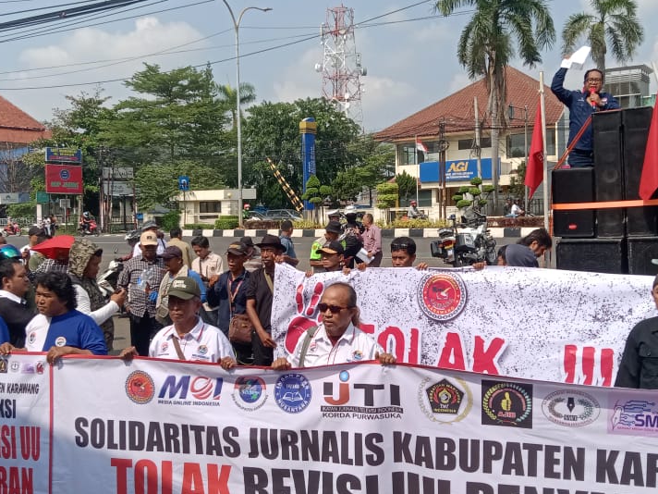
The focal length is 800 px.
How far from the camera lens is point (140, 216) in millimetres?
55133

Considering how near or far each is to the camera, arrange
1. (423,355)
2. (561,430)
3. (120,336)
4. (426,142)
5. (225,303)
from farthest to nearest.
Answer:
(426,142), (120,336), (225,303), (423,355), (561,430)

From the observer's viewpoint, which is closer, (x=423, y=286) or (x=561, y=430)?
(x=561, y=430)

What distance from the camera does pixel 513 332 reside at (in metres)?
6.29

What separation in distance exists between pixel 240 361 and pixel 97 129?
53533mm

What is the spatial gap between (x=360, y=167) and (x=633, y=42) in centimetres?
1793

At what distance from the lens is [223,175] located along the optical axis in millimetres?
56740

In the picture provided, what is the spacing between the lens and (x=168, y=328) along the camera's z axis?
474cm

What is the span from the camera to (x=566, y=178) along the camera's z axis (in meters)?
8.17

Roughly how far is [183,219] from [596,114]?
45.6 meters

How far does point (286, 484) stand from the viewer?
4037mm

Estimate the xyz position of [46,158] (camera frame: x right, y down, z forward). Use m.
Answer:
(-17.99, -5.63, 51.12)

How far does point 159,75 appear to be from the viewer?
54.8 m

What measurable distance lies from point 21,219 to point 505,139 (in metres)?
33.9

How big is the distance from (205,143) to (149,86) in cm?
544

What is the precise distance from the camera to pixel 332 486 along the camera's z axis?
156 inches

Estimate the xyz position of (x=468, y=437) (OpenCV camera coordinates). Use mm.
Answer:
(655, 895, 3810)

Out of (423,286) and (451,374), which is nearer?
(451,374)

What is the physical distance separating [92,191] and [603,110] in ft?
175

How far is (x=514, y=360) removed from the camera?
6275mm

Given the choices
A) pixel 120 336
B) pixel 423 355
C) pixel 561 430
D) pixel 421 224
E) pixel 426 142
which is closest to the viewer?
pixel 561 430

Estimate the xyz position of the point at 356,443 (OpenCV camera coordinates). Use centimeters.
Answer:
(13, 96, 393)

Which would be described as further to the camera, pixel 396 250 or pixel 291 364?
pixel 396 250
